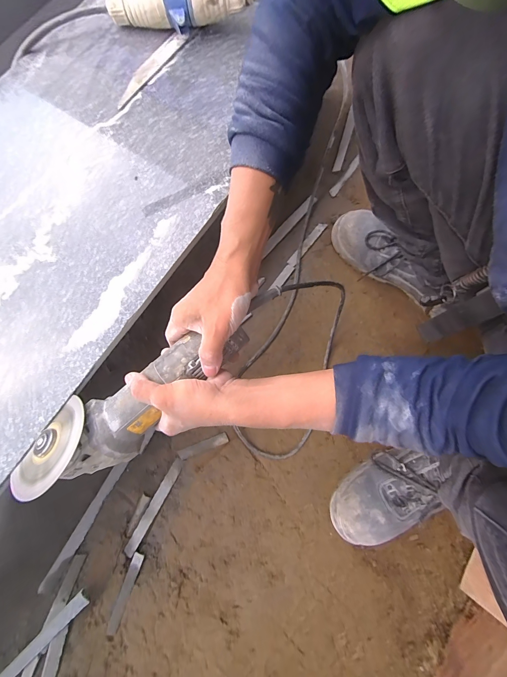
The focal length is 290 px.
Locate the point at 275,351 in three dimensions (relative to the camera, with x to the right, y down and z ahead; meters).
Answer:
(0.042, 0.025, 0.553)

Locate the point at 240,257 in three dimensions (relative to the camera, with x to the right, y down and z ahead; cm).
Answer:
(-1.3, -7.9, 27.7)

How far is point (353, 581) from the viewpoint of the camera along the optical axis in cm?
48.4

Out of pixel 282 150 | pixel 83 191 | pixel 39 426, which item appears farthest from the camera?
pixel 83 191

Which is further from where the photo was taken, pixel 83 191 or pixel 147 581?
pixel 147 581

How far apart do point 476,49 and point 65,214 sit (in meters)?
0.44

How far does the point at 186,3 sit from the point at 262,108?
34.8 cm

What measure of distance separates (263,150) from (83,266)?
263 millimetres

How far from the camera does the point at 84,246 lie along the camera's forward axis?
1.223 ft

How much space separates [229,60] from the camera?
442 millimetres

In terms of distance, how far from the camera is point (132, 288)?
362mm

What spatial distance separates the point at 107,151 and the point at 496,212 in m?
0.46

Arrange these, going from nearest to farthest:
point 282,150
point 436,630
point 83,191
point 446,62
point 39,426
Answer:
point 446,62 → point 282,150 → point 39,426 → point 83,191 → point 436,630

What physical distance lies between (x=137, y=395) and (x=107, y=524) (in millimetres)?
350

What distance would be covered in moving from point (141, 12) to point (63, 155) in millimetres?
252

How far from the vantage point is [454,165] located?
0.25 metres

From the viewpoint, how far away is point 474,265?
32.1 centimetres

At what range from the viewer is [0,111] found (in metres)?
0.41

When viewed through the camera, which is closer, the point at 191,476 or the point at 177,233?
the point at 177,233

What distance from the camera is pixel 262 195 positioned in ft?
0.89

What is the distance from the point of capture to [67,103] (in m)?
0.42

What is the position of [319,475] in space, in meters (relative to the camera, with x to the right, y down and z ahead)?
(0.118, 0.243, 0.507)

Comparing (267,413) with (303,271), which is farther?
(303,271)
